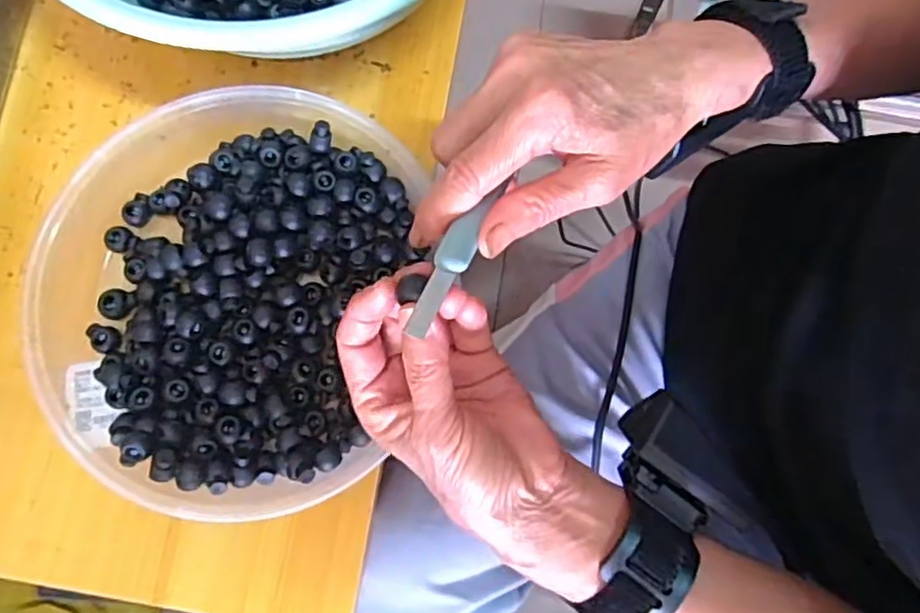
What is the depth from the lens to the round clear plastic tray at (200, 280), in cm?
37.4
